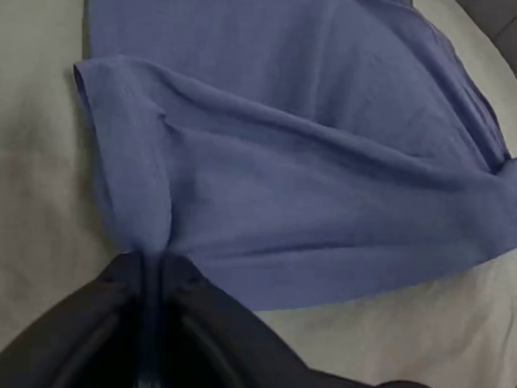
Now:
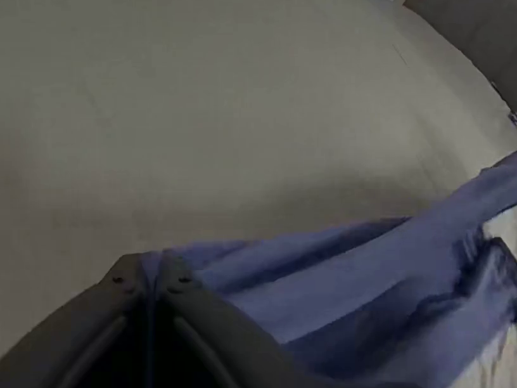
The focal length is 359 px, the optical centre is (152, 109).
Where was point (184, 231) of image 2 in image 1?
[248, 12]
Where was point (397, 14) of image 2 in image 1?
out of view
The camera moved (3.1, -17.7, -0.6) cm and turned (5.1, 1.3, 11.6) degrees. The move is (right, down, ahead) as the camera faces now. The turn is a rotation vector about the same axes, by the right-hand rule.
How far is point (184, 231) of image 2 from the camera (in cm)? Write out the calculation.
Match in image 1: (248, 12)
Lens distortion: too large to triangulate
Depth by eye ≈ 30.3 cm
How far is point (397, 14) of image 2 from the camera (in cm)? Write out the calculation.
Match in image 1: out of view, so can't triangulate
Depth by eye ≈ 96.9 cm
